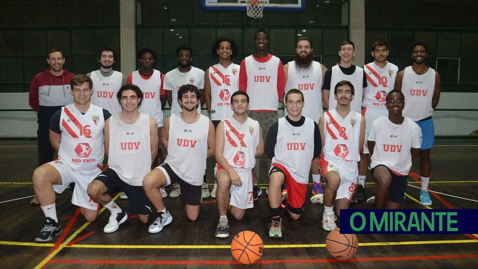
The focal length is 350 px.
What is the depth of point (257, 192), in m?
4.863
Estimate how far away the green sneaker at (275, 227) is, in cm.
368.8
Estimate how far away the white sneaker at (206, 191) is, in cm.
514.8
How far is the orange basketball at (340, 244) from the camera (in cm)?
308.8
